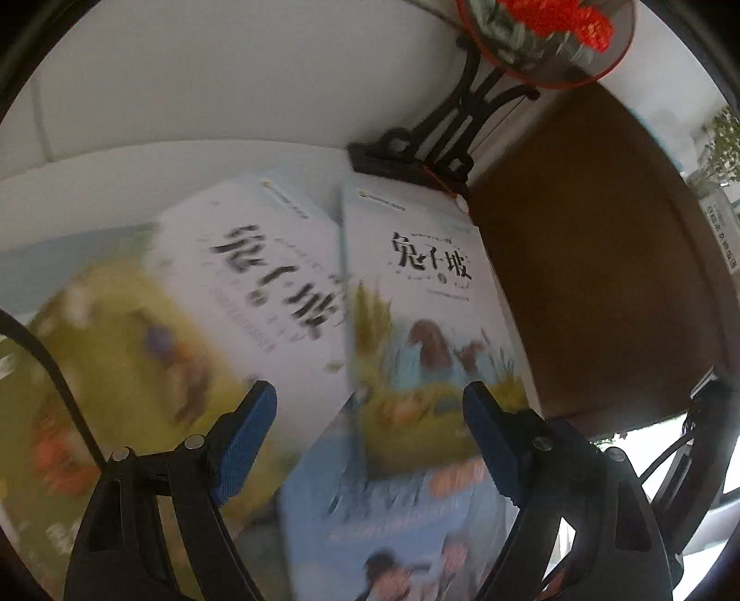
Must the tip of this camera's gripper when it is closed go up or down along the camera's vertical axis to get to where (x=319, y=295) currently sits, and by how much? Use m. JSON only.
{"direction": "up", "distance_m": 0.042}

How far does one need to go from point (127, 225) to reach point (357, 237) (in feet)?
0.539

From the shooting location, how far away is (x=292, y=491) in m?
0.116

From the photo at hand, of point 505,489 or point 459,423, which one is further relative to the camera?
point 459,423

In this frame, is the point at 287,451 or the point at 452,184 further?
the point at 452,184

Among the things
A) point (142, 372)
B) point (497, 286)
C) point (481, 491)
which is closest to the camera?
point (142, 372)

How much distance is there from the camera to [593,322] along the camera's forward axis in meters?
0.218

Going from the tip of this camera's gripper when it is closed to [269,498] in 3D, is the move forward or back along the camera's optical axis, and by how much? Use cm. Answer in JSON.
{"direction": "back", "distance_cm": 2.2}

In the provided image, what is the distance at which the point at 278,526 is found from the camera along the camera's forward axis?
107 millimetres

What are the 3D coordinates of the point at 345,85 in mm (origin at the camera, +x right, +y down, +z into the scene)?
(-18, -187, 185)

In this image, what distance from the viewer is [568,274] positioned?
0.242 m

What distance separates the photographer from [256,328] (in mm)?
142

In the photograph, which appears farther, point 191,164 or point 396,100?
point 396,100

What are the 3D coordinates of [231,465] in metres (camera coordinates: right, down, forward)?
(-0.040, 0.047, 0.069)

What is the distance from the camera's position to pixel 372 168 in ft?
0.813

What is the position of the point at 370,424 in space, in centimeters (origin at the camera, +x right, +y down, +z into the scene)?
(0.2, 6.3, 14.6)

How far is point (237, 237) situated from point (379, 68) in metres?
0.180

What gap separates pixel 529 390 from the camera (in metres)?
0.238

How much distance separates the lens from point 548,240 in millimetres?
259

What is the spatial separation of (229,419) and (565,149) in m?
0.363

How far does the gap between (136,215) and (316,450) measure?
0.186m

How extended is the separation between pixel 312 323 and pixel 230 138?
7.49 inches

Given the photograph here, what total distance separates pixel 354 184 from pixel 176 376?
20.2cm

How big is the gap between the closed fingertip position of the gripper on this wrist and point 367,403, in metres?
0.028

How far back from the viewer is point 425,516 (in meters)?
0.140

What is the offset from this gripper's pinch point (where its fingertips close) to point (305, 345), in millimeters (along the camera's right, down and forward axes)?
(-33, -15, 20)

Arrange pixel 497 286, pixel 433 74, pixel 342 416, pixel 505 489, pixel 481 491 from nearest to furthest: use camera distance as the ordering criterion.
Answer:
pixel 505 489, pixel 342 416, pixel 481 491, pixel 433 74, pixel 497 286
